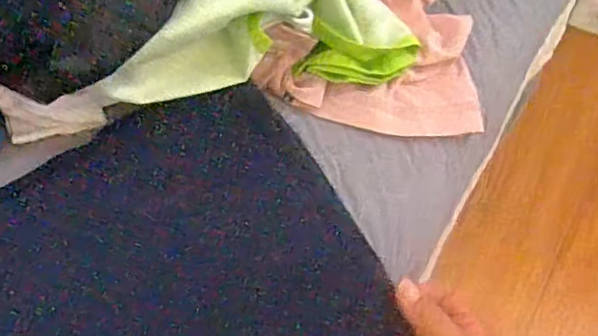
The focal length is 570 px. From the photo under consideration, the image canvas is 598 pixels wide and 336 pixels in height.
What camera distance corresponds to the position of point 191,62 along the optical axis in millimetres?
399

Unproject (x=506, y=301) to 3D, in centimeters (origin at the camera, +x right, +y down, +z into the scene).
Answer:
(27.6, 18.0, 81.1)

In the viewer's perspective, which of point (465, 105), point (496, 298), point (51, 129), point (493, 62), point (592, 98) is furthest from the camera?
point (592, 98)

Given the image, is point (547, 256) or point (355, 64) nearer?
point (355, 64)

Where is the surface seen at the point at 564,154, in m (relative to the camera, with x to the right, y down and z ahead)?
(0.422, -0.023, 0.972)

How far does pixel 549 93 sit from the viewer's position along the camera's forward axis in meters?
1.08

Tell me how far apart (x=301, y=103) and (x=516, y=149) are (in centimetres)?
65.3

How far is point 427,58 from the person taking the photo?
0.47m

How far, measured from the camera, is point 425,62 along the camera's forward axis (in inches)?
18.33

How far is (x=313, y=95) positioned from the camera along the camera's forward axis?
44.3 centimetres

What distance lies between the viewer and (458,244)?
2.862ft

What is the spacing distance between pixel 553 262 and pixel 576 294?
0.06 metres

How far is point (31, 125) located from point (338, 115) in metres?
0.23

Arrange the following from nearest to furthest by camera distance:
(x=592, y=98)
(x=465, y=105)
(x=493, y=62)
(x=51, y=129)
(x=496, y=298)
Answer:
(x=51, y=129)
(x=465, y=105)
(x=493, y=62)
(x=496, y=298)
(x=592, y=98)

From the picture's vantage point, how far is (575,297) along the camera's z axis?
31.47 inches

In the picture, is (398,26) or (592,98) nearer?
(398,26)

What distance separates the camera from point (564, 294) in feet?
2.64

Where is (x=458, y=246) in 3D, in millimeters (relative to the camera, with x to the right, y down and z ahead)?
(230, 115, 872)

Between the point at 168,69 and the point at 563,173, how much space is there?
0.75m

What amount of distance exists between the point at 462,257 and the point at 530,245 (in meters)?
0.10

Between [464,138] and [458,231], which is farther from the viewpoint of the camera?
[458,231]

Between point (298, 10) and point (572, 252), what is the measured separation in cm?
62.2

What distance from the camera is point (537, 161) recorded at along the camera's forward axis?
968 millimetres
